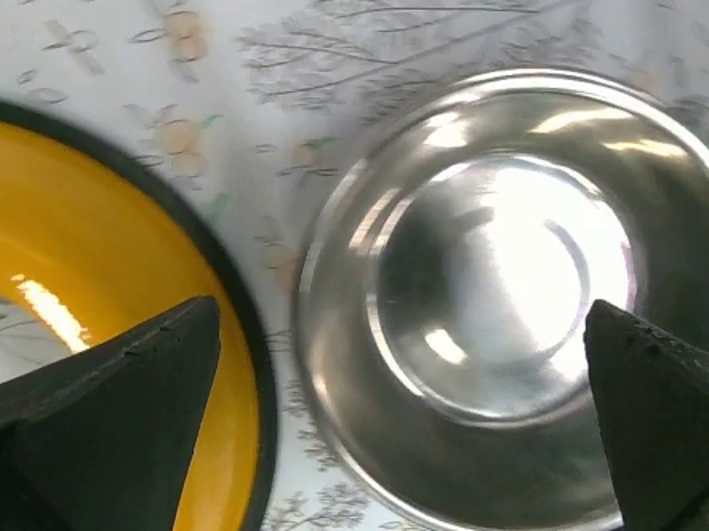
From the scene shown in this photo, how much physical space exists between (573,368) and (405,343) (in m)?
0.063

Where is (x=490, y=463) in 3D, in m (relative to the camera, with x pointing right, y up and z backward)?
(0.045, -0.065, -0.207)

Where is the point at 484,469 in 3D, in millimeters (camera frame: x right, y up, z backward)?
(43, -67, -205)

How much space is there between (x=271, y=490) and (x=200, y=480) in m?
0.032

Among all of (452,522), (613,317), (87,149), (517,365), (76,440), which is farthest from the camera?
(517,365)

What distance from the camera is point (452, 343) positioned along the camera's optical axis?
0.220 metres

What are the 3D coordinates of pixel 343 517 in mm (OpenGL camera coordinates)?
(-4, -91, -232)

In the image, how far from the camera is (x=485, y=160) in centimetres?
20.6

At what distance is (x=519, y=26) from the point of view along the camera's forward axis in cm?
22.1

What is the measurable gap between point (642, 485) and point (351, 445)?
89mm

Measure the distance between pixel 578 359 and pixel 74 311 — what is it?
0.165 metres

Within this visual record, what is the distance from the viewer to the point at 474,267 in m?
0.217

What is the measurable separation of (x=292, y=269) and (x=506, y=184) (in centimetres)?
8.0

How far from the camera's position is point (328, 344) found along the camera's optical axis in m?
0.192

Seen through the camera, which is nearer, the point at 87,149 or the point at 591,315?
the point at 591,315

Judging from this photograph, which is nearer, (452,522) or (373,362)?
(452,522)

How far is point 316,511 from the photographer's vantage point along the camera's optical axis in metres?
0.230

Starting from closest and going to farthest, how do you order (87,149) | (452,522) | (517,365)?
(452,522)
(87,149)
(517,365)

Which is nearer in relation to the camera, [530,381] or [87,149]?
[87,149]

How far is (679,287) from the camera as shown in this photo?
0.639 feet

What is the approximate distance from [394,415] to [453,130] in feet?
0.307

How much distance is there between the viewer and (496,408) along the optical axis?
0.222 metres

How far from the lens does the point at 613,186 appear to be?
0.198 metres
